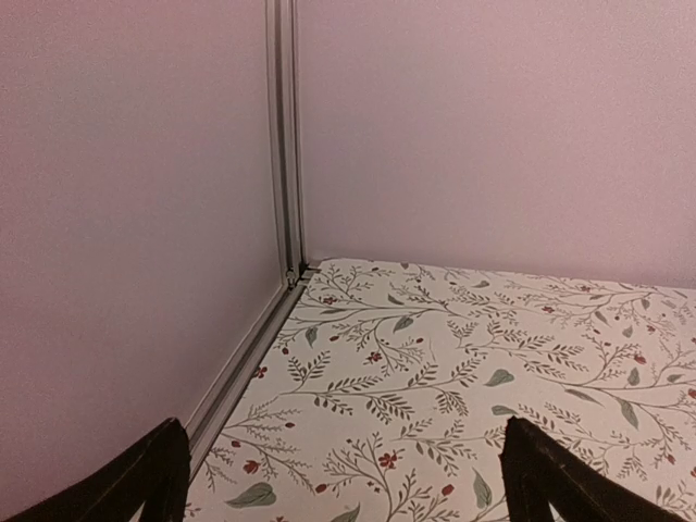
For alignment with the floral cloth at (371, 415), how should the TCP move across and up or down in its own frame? To line the gripper up with the floral cloth at (371, 415) in its own frame, it should move 20 mm right and 143 mm down.
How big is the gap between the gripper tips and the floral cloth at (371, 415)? Measured from the fingertips, the floral cloth at (371, 415) is 194 mm away.
